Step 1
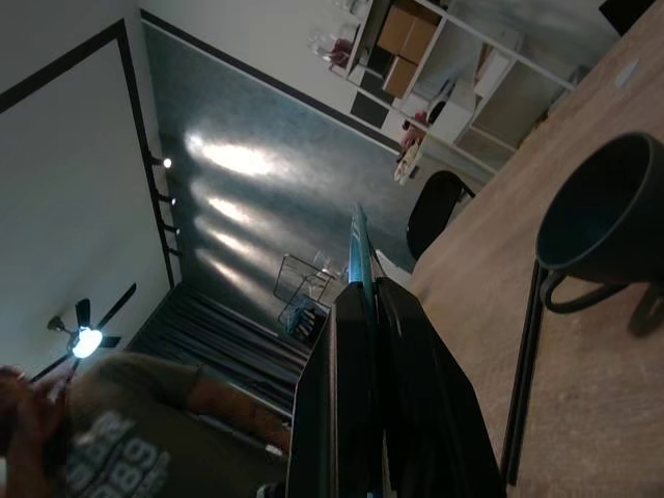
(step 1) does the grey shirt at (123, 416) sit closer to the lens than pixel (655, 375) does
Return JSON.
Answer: {"result": false}
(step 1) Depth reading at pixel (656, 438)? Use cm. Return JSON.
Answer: {"result_cm": 19.2}
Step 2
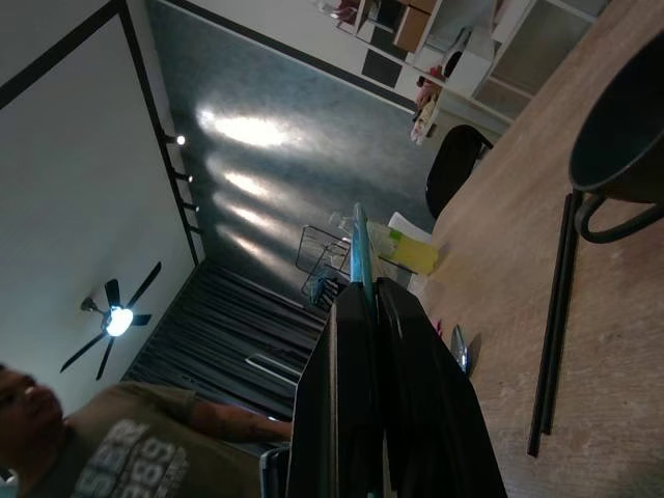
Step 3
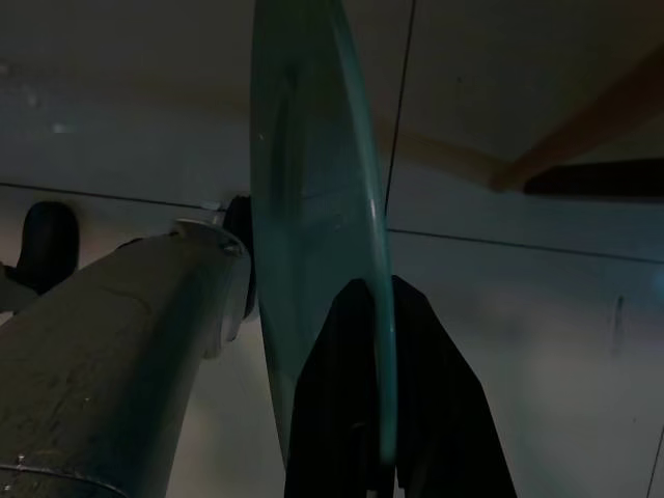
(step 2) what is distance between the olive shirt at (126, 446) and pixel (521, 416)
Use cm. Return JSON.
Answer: {"result_cm": 83.1}
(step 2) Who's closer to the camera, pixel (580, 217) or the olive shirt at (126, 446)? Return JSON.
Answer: {"result": "pixel (580, 217)"}
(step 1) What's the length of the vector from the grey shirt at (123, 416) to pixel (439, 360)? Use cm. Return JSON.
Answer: {"result_cm": 93.1}
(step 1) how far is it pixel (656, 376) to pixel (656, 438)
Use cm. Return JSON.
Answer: {"result_cm": 3.1}
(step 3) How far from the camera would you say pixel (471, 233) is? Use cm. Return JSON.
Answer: {"result_cm": 68.1}
